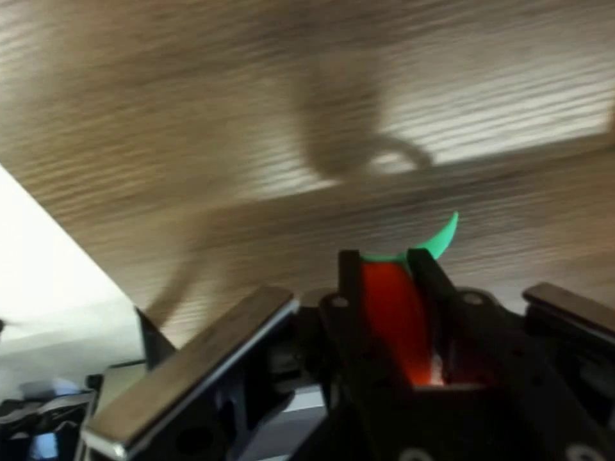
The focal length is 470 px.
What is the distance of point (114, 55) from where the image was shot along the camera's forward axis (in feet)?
0.50

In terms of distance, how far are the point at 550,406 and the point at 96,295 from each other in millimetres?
1554

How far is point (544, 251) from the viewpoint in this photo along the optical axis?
23.1cm

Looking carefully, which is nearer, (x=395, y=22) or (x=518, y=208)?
(x=395, y=22)

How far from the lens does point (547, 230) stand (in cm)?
22.0

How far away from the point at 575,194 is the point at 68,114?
8.08 inches

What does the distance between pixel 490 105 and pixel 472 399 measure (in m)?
0.12

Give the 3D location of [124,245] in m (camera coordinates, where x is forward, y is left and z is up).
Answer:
(0.219, 0.085, -0.007)

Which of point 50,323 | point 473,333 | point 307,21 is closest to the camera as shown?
point 473,333

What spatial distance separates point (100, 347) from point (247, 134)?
174.1 cm

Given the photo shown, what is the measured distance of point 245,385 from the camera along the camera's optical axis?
11.1 cm

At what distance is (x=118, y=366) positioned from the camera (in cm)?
181.7

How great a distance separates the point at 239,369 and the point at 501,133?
0.435 ft

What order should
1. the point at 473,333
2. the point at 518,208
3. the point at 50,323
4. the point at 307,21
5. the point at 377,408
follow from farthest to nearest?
the point at 50,323
the point at 518,208
the point at 307,21
the point at 473,333
the point at 377,408

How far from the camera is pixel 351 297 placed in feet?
0.41

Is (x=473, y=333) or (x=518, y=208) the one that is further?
(x=518, y=208)

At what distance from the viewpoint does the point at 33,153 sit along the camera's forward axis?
0.586 ft

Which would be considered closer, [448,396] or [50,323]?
[448,396]

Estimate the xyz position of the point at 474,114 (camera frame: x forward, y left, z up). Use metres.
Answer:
(0.172, -0.061, 0.042)

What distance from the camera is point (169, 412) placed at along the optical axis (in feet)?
0.29

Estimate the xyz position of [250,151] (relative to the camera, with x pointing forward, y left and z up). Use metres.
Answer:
(0.181, 0.022, 0.030)

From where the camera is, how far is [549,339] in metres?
0.12

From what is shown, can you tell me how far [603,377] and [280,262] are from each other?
0.483 ft
